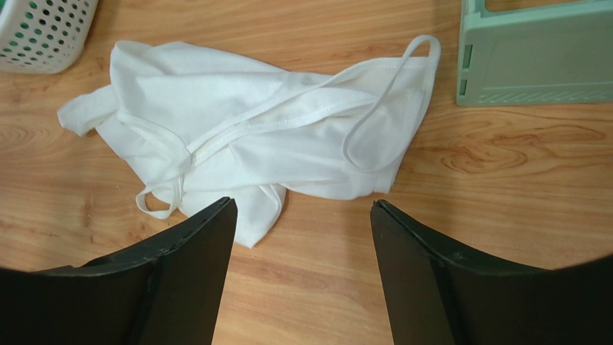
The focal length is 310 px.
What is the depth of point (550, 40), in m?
0.124
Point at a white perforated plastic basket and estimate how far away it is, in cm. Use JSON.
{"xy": [43, 24], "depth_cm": 34.1}
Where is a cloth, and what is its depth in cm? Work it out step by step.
Pixel: (226, 126)
Endpoints: (248, 58), (252, 246)
Span in pixels = √((252 - 248)² + (246 - 58)²) = 188 px
Real span ≈ 15.7 cm
Distance = focal length · real span / span in pixels = 310 · 15.7 / 188 = 25.9 cm
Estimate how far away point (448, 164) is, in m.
0.199
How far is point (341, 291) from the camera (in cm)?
21.4
